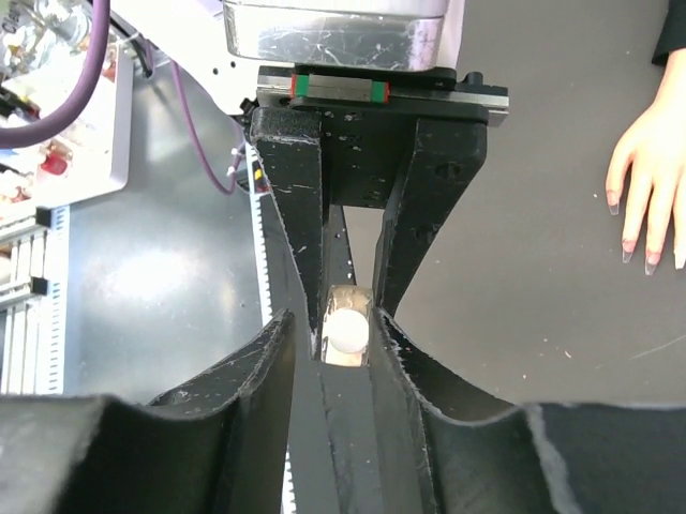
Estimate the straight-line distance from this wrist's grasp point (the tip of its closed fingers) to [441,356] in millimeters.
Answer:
350

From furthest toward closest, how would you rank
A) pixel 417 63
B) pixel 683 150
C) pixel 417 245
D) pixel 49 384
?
pixel 49 384 → pixel 683 150 → pixel 417 245 → pixel 417 63

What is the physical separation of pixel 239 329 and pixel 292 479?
0.631 ft

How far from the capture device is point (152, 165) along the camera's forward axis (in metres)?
0.670

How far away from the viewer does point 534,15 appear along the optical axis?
0.535 metres

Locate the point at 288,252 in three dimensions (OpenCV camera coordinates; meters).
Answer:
(-0.071, -0.011, 0.554)

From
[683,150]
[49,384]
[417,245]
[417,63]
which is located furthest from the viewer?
[49,384]

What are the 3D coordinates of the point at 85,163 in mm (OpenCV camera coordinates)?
(-418, -158, 675)

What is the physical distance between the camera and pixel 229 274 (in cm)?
57.5

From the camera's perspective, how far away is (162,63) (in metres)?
0.721

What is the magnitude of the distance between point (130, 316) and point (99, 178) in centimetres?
22.8

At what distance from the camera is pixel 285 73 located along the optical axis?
131 mm

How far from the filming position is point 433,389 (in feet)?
0.270

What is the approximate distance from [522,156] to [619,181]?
105 mm

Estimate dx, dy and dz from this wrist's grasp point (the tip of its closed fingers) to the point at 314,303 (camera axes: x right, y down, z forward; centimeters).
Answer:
(-0.8, -0.2, 3.2)

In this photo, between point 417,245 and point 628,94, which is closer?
point 417,245

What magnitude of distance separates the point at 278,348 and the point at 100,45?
0.561ft

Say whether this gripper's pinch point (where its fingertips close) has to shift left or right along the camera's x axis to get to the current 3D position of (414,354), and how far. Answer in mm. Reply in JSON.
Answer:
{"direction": "right", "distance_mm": 21}

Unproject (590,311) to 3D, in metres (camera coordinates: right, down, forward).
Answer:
(0.258, 0.053, 0.434)

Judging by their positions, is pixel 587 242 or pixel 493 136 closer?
pixel 587 242

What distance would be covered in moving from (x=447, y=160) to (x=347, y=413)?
1.350 feet

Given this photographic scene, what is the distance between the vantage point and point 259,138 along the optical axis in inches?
4.87

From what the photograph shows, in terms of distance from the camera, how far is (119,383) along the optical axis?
587mm

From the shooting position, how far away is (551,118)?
496 millimetres

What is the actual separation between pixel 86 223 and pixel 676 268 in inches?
31.76

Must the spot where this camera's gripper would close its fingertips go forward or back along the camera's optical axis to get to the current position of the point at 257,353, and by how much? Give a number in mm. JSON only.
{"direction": "back", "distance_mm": 47}

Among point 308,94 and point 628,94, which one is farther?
point 628,94
